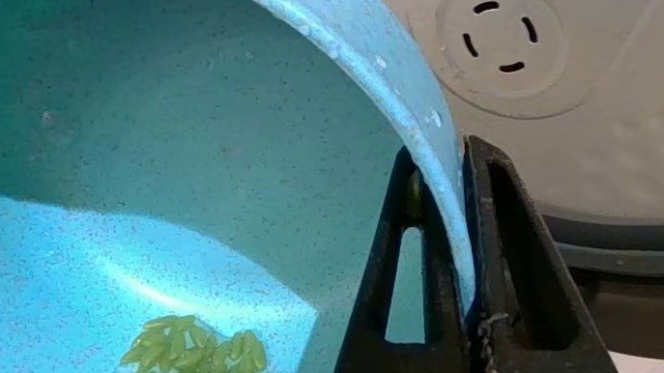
> What's the 3D distance pixel (91,199) to pixel (55,23)? In m, please. No need to be exact.
0.05
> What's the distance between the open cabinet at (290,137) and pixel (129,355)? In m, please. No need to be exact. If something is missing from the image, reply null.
null
> Need depth of pixel (8,241) from the camera. In m, please. No need to be exact.
0.17
